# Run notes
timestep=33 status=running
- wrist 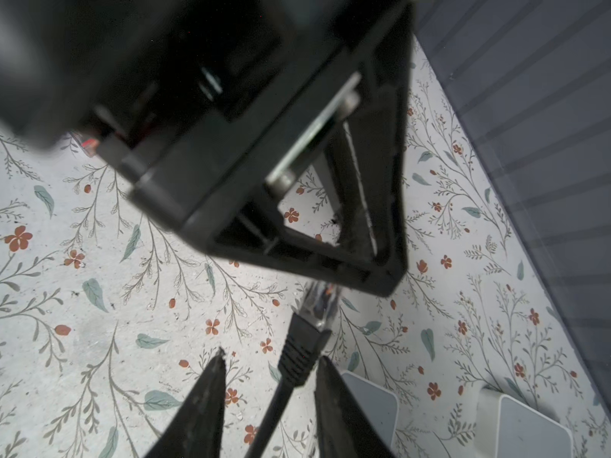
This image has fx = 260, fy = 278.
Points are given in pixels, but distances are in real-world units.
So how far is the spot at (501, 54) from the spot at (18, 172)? As the crow flies, the spot at (501, 54) to the spot at (18, 172) is 61.3 cm.
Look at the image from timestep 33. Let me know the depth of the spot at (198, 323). The depth of the spot at (198, 323) is 22.8 cm.
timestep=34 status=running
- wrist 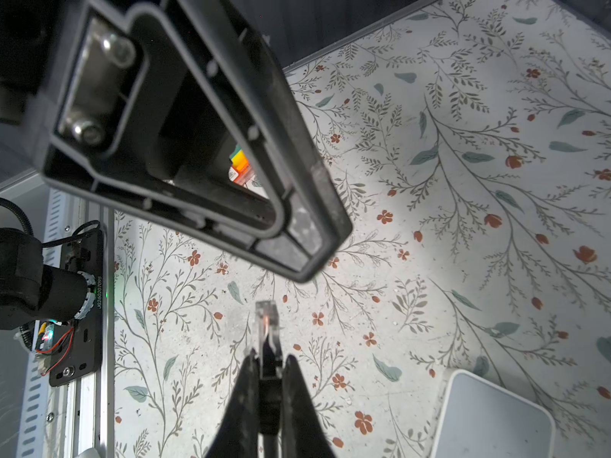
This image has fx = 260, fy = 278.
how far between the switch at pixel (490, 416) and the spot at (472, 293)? The spot at (472, 293) lies at a distance from the switch at pixel (490, 416) of about 9.7 cm.
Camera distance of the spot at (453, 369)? Looking through the camera, the spot at (453, 369) is about 25.9 cm away.
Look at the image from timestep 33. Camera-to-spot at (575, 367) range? The depth of the spot at (575, 367) is 39.5 cm.
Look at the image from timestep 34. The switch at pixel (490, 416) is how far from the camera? The switch at pixel (490, 416) sits 22.9 cm from the camera.
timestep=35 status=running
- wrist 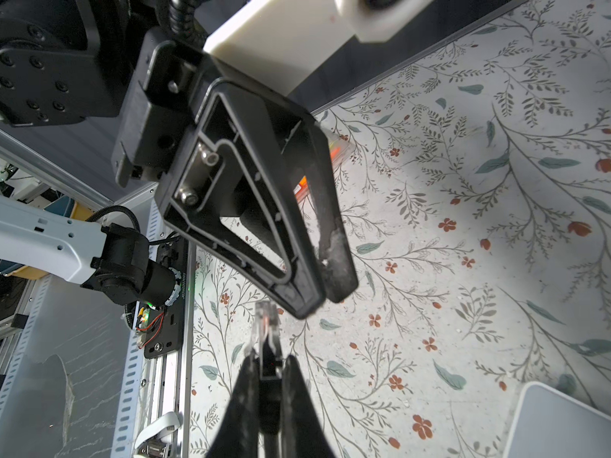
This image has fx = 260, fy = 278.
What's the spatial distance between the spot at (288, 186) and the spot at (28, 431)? Between the spot at (288, 186) and the spot at (28, 431), the distance is 67.2 cm.
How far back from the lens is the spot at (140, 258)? Looking through the camera, the spot at (140, 258) is about 34.1 cm away.
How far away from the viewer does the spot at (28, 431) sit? From where the picture was taken, the spot at (28, 431) is about 40.0 cm away.
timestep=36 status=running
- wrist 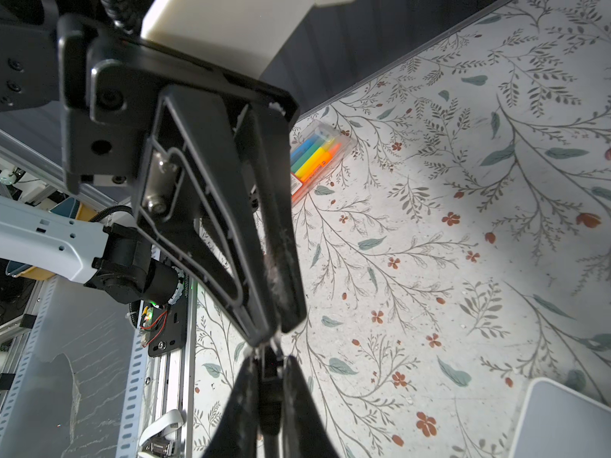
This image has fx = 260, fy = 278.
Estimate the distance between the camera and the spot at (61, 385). From the viewpoint of this photo, the spot at (61, 385) is 43.4 cm away.
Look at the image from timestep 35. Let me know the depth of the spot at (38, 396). The photo places the spot at (38, 396) at a depth of 42.9 cm.
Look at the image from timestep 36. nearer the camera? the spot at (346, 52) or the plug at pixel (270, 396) Of the spot at (346, 52) and the plug at pixel (270, 396), the camera is closer to the plug at pixel (270, 396).
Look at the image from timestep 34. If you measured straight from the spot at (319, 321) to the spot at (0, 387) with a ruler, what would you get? The distance of the spot at (319, 321) from the spot at (0, 387) is about 44.6 cm.
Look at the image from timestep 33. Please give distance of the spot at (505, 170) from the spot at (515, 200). The spot at (515, 200) lies at a distance from the spot at (505, 170) of about 4.7 cm.
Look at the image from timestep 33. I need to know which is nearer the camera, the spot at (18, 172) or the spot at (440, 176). Between the spot at (18, 172) and the spot at (440, 176), the one closer to the camera is the spot at (18, 172).
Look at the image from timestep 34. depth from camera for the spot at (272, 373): Seen from the camera, the spot at (272, 373) lies at a depth of 8.3 cm.
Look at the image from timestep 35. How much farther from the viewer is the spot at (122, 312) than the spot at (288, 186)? Relative to the spot at (288, 186), the spot at (122, 312) is further back by 35.5 cm.
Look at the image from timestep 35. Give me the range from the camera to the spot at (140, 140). Along the camera's viewing axis, the spot at (140, 140) is 9.5 cm out.
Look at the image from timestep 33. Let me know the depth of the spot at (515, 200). The distance from the camera to the spot at (515, 200) is 45.1 cm.
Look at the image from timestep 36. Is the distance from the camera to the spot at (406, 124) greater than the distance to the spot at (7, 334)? no
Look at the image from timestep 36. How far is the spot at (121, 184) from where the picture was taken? The distance from the camera to the spot at (121, 184) is 10.9 cm.
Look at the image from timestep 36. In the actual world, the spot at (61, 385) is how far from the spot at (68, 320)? Going straight from the spot at (61, 385) to the spot at (68, 320) covers 13.3 cm.
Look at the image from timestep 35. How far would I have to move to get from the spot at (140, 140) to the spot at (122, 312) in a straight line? As the crow flies, the spot at (140, 140) to the spot at (122, 312) is 48.6 cm.
